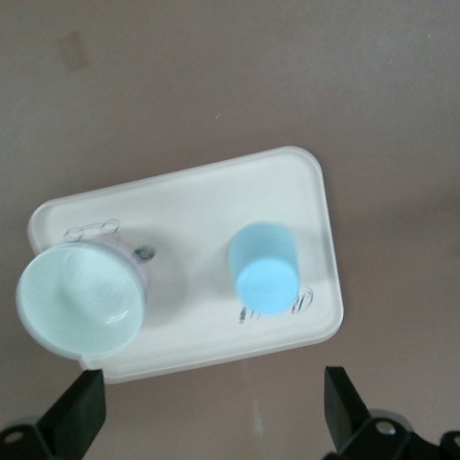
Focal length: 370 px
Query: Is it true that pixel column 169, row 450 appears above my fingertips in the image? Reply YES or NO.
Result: NO
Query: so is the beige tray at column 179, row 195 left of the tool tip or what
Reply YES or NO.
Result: YES
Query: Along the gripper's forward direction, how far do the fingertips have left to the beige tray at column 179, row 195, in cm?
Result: 22.5 cm
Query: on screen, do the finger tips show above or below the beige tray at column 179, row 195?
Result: below
